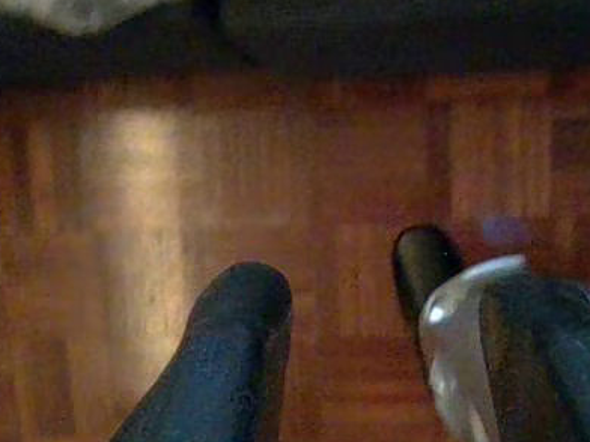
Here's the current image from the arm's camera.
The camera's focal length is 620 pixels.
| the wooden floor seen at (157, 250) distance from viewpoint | 0.709 m |
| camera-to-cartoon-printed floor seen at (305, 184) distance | not in frame |
